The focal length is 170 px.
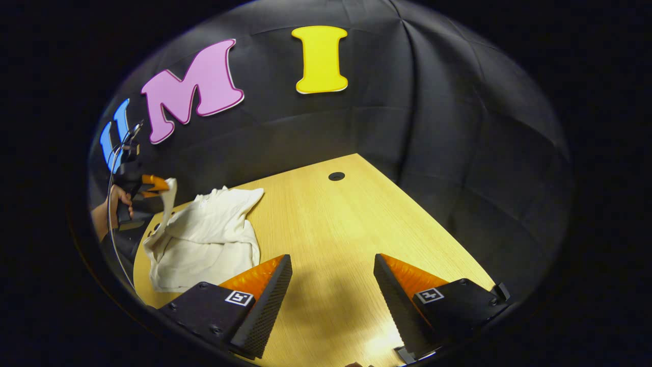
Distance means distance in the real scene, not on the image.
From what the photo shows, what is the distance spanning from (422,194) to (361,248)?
57.4cm

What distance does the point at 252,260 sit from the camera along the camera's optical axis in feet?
1.041

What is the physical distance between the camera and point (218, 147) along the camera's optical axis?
46.2 centimetres

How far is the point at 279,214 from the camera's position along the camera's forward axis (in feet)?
1.440

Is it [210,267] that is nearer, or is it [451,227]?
[210,267]

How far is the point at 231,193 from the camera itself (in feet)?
1.794

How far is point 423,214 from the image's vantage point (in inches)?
13.12

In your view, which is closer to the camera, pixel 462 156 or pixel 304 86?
pixel 304 86

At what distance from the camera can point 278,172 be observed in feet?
2.086

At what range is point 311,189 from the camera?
518 mm

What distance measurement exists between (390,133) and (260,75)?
568 millimetres

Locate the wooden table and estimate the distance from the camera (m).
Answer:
[331, 229], 0.364 m

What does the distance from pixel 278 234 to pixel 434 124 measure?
2.325 feet

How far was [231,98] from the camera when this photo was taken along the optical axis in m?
0.361

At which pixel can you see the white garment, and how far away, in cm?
[204, 239], 35.8 cm

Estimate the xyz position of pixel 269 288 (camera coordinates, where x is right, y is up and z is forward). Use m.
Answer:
(-0.038, -0.076, 0.085)

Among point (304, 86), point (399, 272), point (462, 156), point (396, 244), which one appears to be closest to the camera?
point (399, 272)

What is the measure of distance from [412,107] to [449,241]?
0.613 metres

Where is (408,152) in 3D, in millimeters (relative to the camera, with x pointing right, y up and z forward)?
(366, 180, 654)
